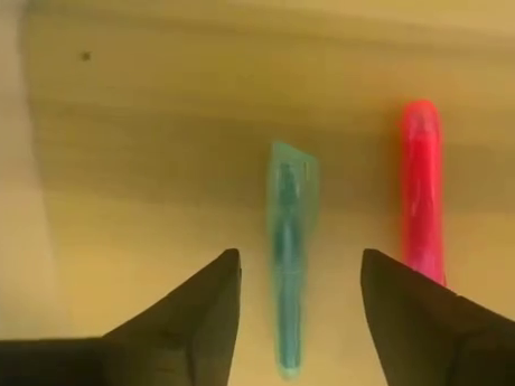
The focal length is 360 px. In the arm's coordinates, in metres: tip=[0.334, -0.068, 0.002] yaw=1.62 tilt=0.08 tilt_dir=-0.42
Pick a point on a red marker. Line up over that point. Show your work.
Red marker: at (422, 244)
Spot straight below the gripper: (301, 246)
Gap right in the image ≈ 0.038 m
Gap up in the image ≈ 0.004 m
Image right, in the arm's axes = (cos(yaw), sin(yaw)) = (cos(1.62), sin(1.62)) = (-0.049, 0.999)
Image up, in the arm's axes = (-sin(yaw), cos(yaw)) = (-0.999, -0.049)
Move = gap right × image right + gap up × image up = 0.038 × (-0.049, 0.999) + 0.004 × (-0.999, -0.049) = (-0.006, 0.038) m
Goal = tip + move = (0.334, -0.068) + (-0.006, 0.038) = (0.328, -0.030) m
Distance to move = √((-0.006)² + 0.038²) = 0.038 m
Lined up before moving (within 0.02 m)? 0.038 ≥ 0.02, so no
